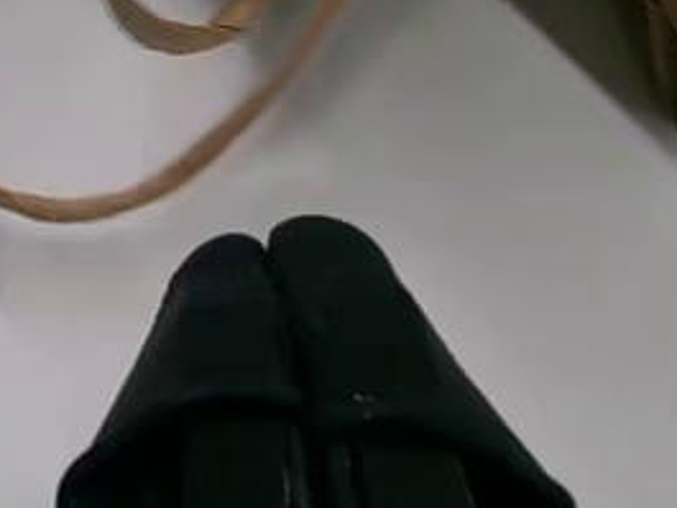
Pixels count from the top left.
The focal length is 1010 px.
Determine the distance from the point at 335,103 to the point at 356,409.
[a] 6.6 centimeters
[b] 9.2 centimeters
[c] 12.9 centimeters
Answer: b
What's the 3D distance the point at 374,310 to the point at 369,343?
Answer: 0.5 centimeters.
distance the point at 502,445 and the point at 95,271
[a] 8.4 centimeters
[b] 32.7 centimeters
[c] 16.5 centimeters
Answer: a
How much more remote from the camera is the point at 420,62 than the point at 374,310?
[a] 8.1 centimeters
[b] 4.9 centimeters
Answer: a
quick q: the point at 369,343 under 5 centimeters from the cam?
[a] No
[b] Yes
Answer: a
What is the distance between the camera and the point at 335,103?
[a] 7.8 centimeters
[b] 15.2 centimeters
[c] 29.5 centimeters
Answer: b
